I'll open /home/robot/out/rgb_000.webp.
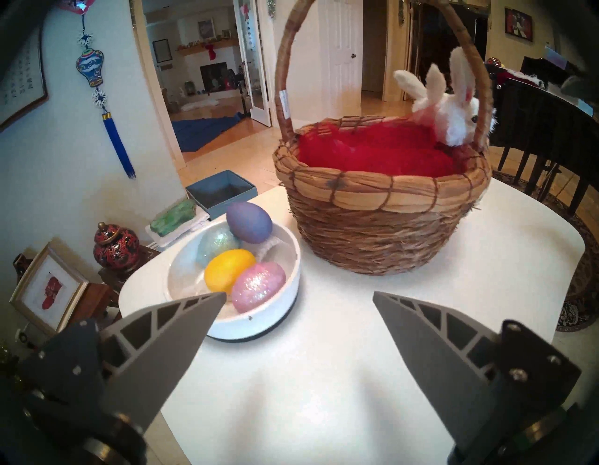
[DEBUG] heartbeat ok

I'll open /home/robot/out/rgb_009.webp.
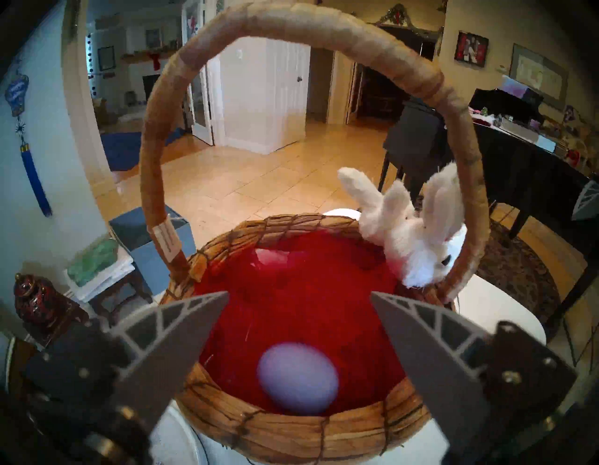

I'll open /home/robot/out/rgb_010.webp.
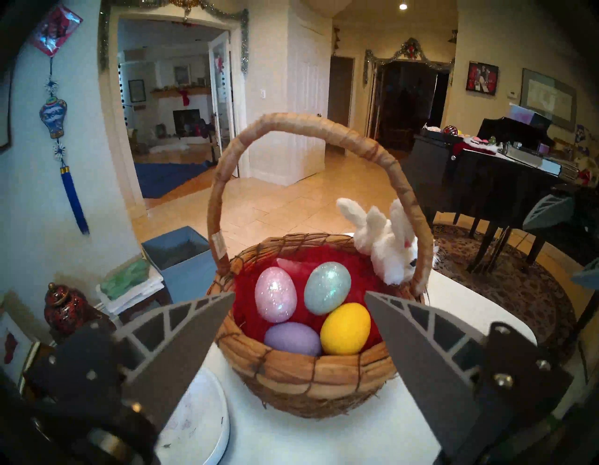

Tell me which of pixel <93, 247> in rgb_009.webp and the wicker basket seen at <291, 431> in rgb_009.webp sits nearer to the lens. the wicker basket seen at <291, 431> in rgb_009.webp
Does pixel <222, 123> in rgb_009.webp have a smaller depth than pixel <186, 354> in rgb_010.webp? no
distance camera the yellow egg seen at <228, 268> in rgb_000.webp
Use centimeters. about 21.5 centimetres
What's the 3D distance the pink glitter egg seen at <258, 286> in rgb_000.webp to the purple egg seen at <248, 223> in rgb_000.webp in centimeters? about 6.8 centimetres
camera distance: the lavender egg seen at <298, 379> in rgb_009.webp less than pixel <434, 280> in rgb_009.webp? yes
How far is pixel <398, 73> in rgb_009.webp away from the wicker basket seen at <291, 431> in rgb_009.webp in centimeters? about 16.7 centimetres
